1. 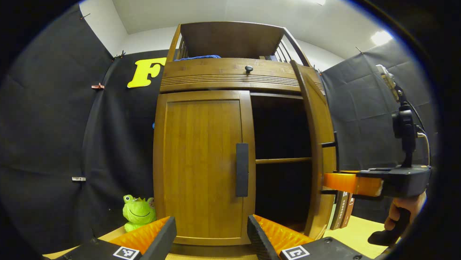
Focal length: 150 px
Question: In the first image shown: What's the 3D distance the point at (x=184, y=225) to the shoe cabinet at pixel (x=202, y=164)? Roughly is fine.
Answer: Approx. 22 centimeters

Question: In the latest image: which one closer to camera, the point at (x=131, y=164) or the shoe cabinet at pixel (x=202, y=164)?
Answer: The shoe cabinet at pixel (x=202, y=164)

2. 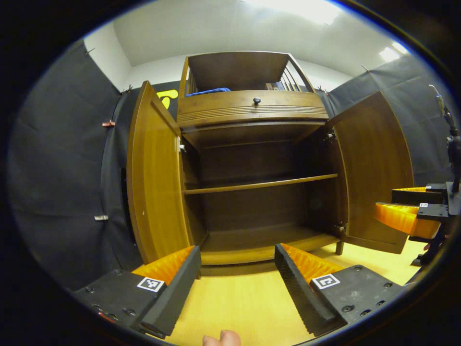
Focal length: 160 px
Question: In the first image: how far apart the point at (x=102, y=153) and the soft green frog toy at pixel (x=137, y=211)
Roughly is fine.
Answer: Approx. 60 centimeters

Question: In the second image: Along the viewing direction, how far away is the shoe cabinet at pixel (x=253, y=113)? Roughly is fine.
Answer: Approx. 48 centimeters

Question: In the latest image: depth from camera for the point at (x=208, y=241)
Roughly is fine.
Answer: Approx. 67 centimeters

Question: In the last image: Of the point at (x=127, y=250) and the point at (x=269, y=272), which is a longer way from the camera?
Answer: The point at (x=127, y=250)

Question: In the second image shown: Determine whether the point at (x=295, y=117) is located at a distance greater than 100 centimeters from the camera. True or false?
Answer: False

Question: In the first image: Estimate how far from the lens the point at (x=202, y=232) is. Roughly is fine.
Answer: Approx. 34 centimeters

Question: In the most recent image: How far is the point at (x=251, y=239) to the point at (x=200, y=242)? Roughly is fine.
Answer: Approx. 24 centimeters

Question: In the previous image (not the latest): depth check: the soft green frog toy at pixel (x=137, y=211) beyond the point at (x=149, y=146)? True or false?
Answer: False

